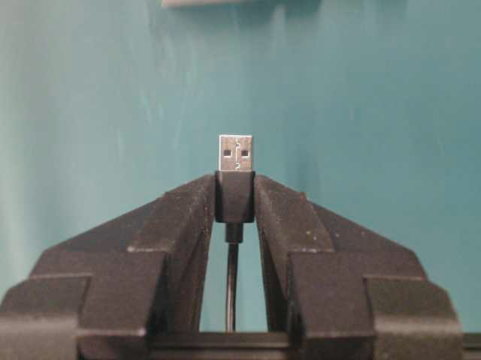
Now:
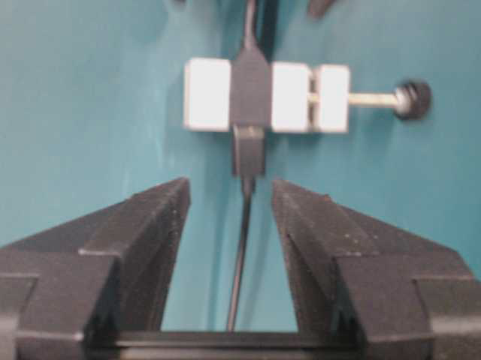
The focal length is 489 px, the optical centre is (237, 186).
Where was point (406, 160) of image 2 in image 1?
[431, 14]
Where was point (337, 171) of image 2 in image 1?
[346, 44]
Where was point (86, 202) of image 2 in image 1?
[81, 131]
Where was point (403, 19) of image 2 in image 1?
out of view
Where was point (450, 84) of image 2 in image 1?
out of view
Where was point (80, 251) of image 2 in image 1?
on the gripper
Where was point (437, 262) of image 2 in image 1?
on the gripper
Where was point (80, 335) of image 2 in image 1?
on the gripper
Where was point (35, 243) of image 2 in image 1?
on the gripper
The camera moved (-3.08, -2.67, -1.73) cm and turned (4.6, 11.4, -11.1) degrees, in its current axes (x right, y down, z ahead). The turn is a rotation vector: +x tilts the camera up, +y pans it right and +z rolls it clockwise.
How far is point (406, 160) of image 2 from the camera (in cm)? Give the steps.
Same point in image 1: (431, 14)
Lens distortion: small
With the camera's turn undone = (431, 14) rotated by (-4.6, -11.4, 11.1) degrees = (346, 94)
Disparity in y = 94 - 160 = -66 px
Pixels from centre = 94 - 186 = -92 px
Depth = (focal length * move down - pixels from centre * move ahead) / disparity = (489 * (-2.67) - (-92) * (-1.73)) / (-66) = (-1305.63 - 159.16) / (-66) = -1464.79 / (-66) = 22.2 cm
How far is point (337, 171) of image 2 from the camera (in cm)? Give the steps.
Same point in image 1: (346, 44)
Lens distortion: small
With the camera's turn undone = (346, 44) rotated by (-4.6, -11.4, 11.1) degrees = (267, 102)
Disparity in x = 267 - 337 = -70 px
Pixels from centre = 267 - 237 = 30 px
Depth = (focal length * move right - pixels from centre * move ahead) / disparity = (489 * (-3.08) - 30 * (-1.73)) / (-70) = (-1506.12 - (-51.9)) / (-70) = -1454.22 / (-70) = 20.8 cm
